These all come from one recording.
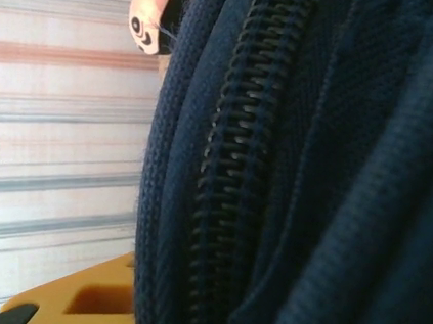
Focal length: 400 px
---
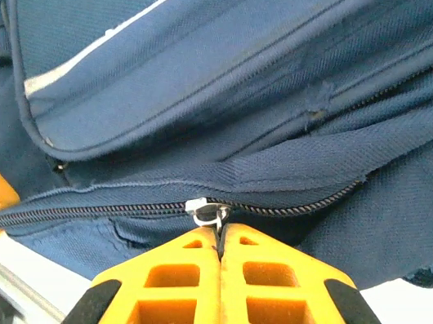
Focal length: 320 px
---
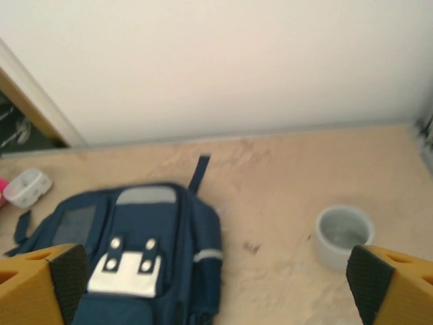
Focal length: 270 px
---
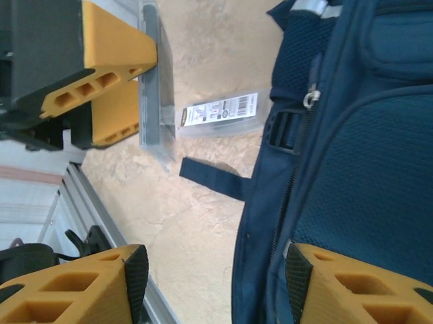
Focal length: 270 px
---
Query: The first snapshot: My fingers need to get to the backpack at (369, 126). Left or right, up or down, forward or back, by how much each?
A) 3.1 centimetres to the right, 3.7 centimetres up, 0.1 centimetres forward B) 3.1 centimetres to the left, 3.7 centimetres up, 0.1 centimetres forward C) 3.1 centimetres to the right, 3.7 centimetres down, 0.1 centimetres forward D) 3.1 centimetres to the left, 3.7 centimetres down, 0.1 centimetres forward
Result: A
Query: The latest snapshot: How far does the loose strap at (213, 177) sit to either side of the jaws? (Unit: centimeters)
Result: 0.6 centimetres to the left
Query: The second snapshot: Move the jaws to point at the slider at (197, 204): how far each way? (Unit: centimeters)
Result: 0.9 centimetres to the left, 1.2 centimetres up
